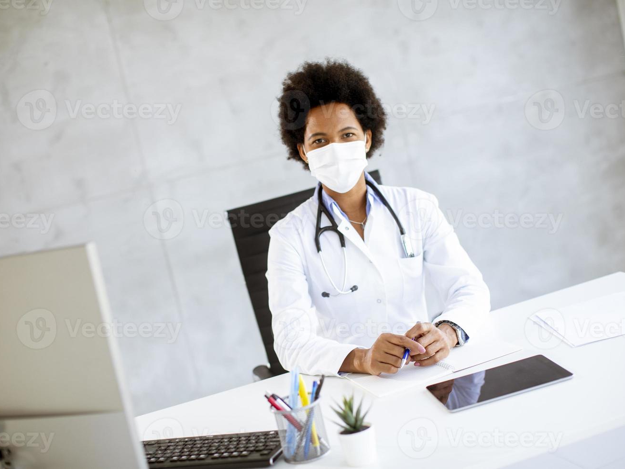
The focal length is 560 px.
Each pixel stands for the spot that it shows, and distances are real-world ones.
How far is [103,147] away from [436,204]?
1.97 m

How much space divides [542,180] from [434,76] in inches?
36.6

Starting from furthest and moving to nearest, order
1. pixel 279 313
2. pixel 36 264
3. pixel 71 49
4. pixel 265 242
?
pixel 71 49, pixel 265 242, pixel 279 313, pixel 36 264

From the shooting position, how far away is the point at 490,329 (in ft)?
5.30

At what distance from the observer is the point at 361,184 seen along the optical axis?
1.99m

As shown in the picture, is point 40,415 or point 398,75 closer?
point 40,415

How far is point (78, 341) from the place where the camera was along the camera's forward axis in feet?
2.87

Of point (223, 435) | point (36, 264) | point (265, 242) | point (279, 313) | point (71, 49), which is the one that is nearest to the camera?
point (36, 264)

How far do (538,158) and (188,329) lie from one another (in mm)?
2326

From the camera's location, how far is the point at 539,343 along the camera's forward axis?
143cm

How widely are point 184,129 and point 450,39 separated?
5.37ft

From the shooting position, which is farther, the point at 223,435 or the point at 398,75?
the point at 398,75

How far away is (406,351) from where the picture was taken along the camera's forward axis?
4.54 ft

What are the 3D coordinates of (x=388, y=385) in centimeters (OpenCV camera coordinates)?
(18, 36, 135)

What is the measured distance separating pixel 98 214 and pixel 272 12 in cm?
149

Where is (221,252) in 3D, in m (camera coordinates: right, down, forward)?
(-0.52, 0.10, 3.21)

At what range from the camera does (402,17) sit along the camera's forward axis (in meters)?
3.26

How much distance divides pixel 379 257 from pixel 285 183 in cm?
143

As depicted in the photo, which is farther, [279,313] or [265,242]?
[265,242]

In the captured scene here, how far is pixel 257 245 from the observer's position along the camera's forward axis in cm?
210

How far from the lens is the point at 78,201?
3112 millimetres

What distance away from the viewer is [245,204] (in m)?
3.22

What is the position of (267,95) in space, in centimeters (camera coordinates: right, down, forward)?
(-26, -78, 319)
